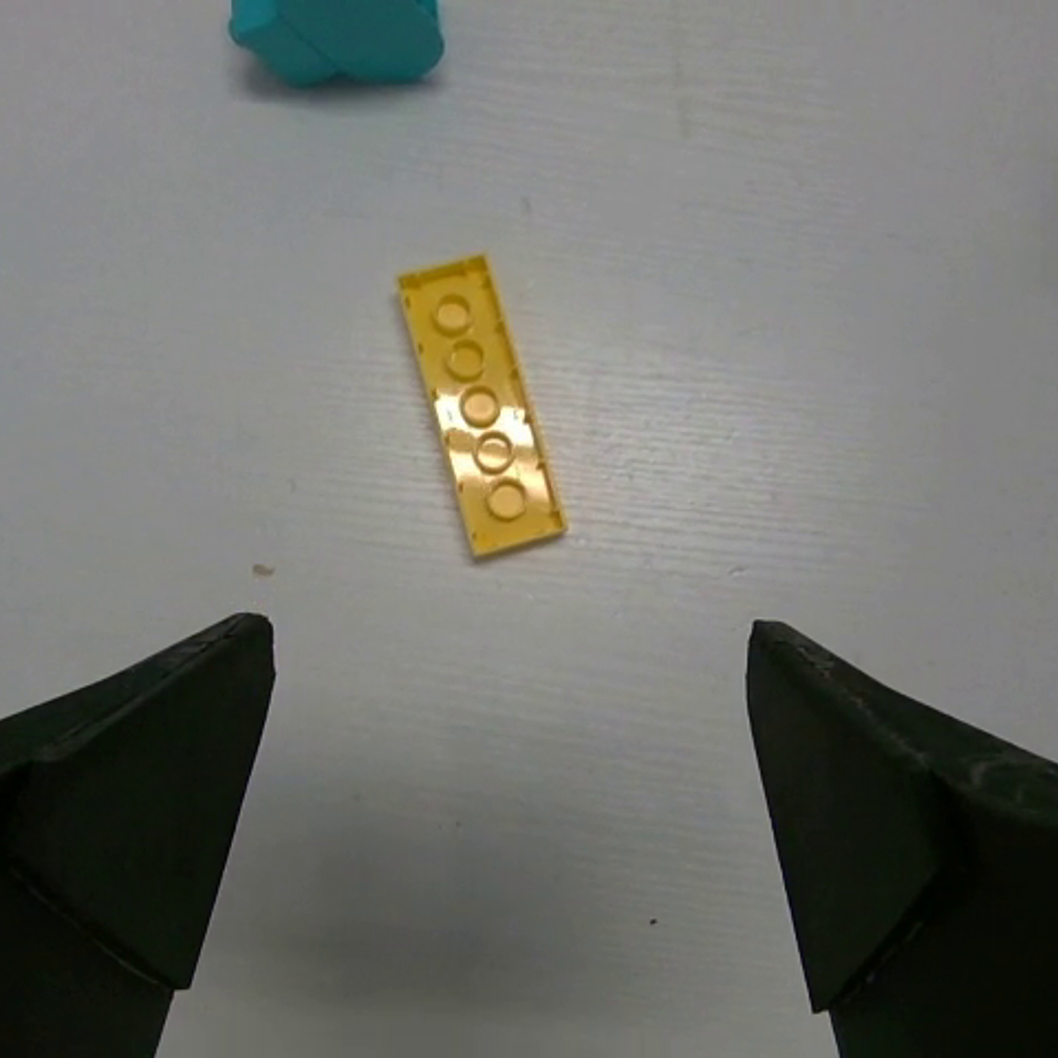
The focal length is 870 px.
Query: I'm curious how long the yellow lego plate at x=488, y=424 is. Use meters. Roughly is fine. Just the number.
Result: 0.10
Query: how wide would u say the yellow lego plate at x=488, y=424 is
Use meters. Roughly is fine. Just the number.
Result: 0.03
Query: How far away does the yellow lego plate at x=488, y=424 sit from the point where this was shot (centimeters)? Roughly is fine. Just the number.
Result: 28
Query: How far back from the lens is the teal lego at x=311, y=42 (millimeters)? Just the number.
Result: 275
